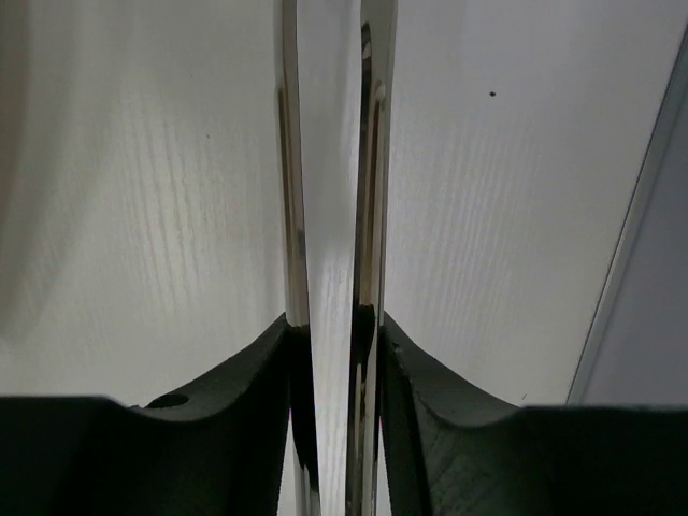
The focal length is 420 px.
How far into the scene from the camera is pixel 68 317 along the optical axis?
176 millimetres

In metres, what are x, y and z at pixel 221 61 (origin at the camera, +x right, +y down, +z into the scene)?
(-0.043, -0.070, 0.146)

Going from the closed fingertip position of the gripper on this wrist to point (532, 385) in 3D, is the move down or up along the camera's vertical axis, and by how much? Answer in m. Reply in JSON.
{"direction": "down", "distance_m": 0.046}

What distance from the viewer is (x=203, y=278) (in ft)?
0.579

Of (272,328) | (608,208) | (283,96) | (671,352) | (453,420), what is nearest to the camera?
(453,420)

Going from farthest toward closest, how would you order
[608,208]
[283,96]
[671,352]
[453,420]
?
[671,352]
[608,208]
[283,96]
[453,420]

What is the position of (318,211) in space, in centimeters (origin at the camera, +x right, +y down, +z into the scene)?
(-1.0, -2.0, 17.2)

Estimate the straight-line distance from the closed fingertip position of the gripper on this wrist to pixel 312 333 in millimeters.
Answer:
48

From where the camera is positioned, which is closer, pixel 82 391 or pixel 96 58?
pixel 96 58

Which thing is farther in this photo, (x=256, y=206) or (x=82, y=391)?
(x=82, y=391)

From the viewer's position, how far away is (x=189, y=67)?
0.146 metres

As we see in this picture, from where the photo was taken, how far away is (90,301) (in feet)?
0.571

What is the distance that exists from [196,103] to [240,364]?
10.2 cm

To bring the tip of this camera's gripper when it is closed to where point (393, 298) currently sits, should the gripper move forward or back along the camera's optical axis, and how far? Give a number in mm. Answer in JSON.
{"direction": "forward", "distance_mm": 43}

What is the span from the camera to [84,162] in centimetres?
15.3

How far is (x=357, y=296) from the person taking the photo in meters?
0.189

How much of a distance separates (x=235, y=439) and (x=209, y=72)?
0.424 feet

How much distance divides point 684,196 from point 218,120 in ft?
0.676

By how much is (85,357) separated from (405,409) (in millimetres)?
164

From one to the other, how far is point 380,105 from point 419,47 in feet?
0.081

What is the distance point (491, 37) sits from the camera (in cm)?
15.4

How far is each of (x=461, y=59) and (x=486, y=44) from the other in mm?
10

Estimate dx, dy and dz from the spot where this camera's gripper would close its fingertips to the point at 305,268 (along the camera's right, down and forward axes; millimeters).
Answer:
(-13, -17, 32)

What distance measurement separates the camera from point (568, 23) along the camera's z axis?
0.511ft

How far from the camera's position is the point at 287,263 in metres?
0.179

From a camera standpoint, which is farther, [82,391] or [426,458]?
[82,391]

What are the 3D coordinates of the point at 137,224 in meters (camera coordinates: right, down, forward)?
(-0.081, -0.015, 0.164)
